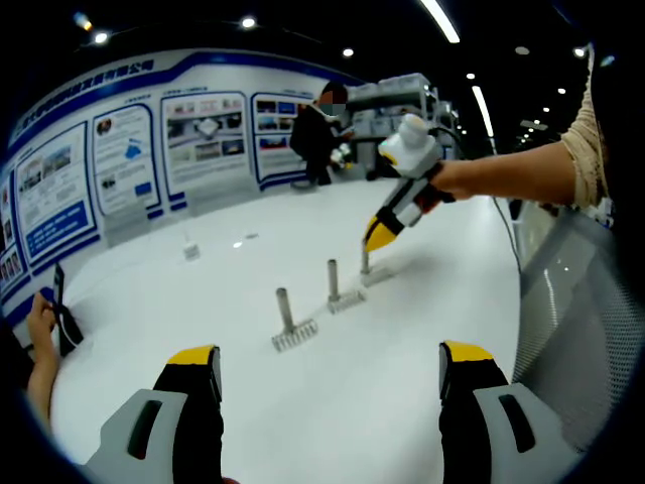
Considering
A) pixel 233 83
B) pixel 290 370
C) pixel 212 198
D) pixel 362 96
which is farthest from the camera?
pixel 362 96

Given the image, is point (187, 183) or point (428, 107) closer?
point (187, 183)

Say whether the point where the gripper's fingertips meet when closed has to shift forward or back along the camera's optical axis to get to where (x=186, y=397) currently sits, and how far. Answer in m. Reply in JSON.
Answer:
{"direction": "back", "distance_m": 0.063}

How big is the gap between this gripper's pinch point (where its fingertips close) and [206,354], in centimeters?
7.1

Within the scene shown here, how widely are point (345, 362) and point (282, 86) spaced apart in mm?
2777

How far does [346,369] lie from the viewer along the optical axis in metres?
0.179

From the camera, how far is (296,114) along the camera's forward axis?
7.433 ft

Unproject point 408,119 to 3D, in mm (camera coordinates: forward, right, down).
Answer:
(222, 104, -162)

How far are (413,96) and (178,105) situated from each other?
245.5 centimetres

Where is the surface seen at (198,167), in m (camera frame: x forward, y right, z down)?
(1.707, -1.243, -0.770)

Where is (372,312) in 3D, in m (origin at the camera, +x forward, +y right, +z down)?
(0.254, 0.058, 0.081)

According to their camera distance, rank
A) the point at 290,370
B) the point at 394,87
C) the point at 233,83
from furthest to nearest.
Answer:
the point at 394,87, the point at 233,83, the point at 290,370

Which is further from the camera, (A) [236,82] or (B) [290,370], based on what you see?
(A) [236,82]

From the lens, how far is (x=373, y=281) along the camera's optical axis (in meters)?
0.317

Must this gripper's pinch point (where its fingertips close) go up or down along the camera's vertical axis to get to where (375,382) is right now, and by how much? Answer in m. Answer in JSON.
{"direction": "down", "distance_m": 0.063}

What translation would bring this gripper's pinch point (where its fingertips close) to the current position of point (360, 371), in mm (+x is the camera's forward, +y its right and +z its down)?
(60, 29, 58)

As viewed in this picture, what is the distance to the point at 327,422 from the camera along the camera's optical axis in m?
0.128

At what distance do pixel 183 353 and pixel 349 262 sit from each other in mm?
322

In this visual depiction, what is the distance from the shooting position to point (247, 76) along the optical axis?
166.9cm

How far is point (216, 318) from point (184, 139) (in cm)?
206.3

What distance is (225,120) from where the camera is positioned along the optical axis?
1730mm

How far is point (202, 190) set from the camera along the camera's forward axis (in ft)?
3.092

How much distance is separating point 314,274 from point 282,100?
8.317ft

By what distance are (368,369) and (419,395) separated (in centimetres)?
5.7

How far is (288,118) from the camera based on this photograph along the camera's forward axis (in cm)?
221.5

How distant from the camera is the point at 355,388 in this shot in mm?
158

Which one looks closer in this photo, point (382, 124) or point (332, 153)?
point (332, 153)
